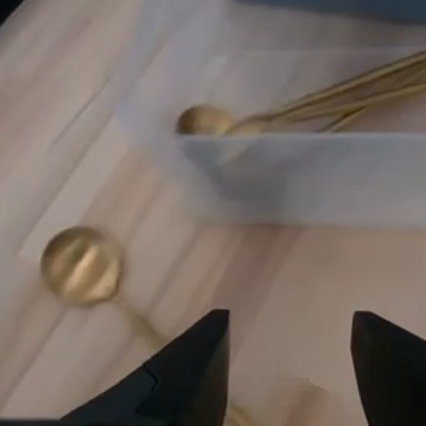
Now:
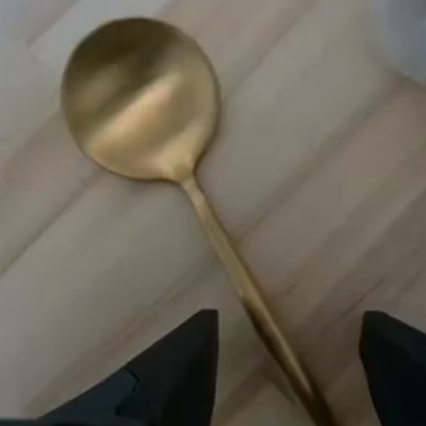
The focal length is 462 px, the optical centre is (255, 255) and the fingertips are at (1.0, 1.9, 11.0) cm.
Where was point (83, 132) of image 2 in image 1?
[57, 287]
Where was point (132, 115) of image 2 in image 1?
[79, 272]
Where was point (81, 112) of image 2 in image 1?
[54, 278]
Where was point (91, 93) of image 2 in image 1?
[57, 267]
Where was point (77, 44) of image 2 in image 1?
[44, 248]
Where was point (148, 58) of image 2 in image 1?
[81, 245]
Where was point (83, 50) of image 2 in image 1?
[49, 248]
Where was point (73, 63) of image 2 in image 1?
[44, 257]
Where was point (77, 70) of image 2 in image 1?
[47, 259]
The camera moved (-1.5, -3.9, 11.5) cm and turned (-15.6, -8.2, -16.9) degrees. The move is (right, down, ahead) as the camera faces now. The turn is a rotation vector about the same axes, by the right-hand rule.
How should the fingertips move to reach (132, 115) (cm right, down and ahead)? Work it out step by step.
Same point in image 1: (79, 272)
Lens distortion: small, but the parallax is too slight for a reliable depth
Depth: about 11.3 cm
Right of the camera = (x - centre x) * depth / focal length = (132 - 255) * 11.3 / 462 = -3.0 cm
Down from the camera = (y - centre y) * depth / focal length = (115 - 255) * 11.3 / 462 = -3.4 cm
Offset = (right, down, depth) - fingertips = (-3.0, -3.4, 11.3) - (1.0, 1.9, 11.0) = (-4.0, -5.3, 0.3) cm
Between the fingers? no
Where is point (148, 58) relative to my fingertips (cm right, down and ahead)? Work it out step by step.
Same point in image 1: (81, 245)
Lens distortion: small, but the parallax is too slight for a reliable depth
Depth: about 11.3 cm
Right of the camera = (x - centre x) * depth / focal length = (148 - 255) * 11.3 / 462 = -2.6 cm
Down from the camera = (y - centre y) * depth / focal length = (58 - 255) * 11.3 / 462 = -4.8 cm
Offset = (right, down, depth) - fingertips = (-2.6, -4.8, 11.3) - (1.0, 1.9, 11.0) = (-3.6, -6.7, 0.3) cm
Between the fingers? no
